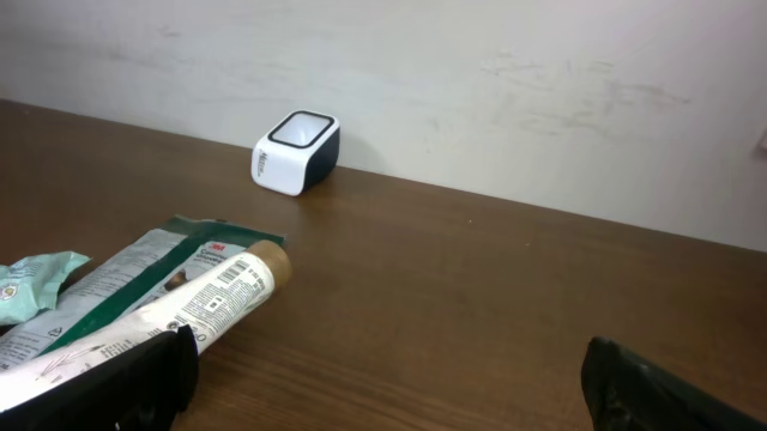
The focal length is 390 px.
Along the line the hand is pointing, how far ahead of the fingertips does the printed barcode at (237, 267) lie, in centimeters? Looking down the gripper's axis, the fingertips are behind the printed barcode at (237, 267) by 20.4 centimeters.
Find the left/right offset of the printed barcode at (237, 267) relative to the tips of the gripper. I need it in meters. Measured sideways from the fingers, the position of the printed barcode at (237, 267) is 0.120 meters to the left.
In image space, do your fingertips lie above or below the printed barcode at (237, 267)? In the photo, the fingertips are below the printed barcode at (237, 267).
